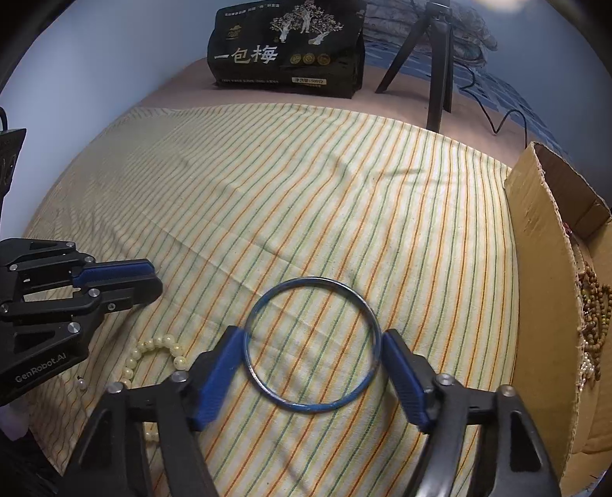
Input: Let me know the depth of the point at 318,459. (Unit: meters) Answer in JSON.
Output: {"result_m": 0.08}
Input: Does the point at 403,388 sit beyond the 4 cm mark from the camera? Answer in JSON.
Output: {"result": true}
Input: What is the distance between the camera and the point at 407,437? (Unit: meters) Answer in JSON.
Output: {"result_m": 0.08}
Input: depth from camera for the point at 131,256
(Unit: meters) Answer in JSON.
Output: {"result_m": 0.15}
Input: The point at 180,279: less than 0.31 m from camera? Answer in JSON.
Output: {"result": true}
